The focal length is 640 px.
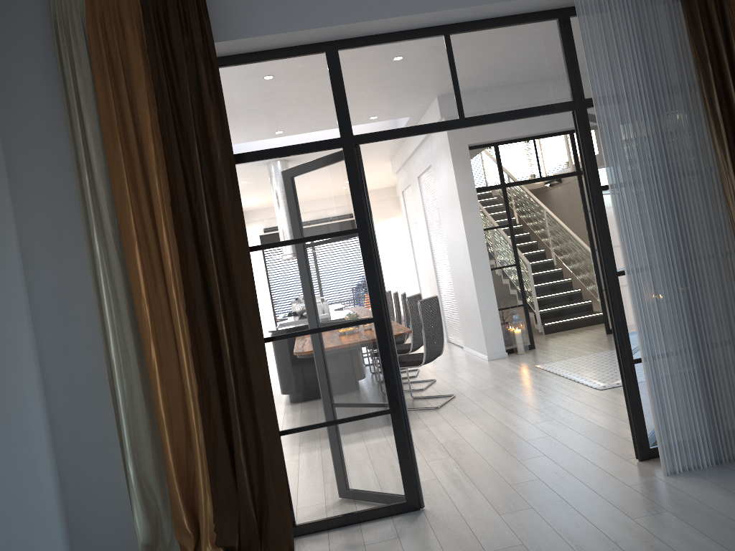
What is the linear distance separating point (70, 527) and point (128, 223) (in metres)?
1.56

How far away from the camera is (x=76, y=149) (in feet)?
10.6

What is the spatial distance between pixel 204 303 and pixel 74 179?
3.06ft

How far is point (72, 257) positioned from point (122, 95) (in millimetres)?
862

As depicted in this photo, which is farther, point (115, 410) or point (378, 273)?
point (378, 273)

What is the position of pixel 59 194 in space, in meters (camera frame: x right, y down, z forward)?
(-1.57, -0.33, 3.25)

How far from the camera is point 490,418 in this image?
522 cm

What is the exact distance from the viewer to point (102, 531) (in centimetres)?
321

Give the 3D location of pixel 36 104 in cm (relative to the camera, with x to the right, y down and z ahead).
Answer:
(-169, -79, 325)

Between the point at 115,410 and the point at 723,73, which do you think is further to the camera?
the point at 723,73

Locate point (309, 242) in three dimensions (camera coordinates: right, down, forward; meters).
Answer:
(-0.33, -0.09, 3.58)

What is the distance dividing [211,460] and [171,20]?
7.31 feet

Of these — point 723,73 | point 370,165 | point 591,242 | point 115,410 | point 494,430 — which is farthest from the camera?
point 370,165

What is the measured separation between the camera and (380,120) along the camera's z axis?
3641 millimetres

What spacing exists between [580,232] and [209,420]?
10.9m

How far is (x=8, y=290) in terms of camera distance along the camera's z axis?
3023 millimetres

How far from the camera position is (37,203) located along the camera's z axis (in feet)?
10.6

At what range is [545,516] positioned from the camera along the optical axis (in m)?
3.21

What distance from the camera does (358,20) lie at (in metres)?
3.42

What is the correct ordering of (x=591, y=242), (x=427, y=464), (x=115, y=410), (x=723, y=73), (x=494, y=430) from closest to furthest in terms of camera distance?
(x=115, y=410)
(x=723, y=73)
(x=427, y=464)
(x=494, y=430)
(x=591, y=242)

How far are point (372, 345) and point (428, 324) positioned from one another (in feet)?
8.18

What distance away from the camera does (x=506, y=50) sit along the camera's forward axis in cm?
373

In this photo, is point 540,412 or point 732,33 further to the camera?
point 540,412
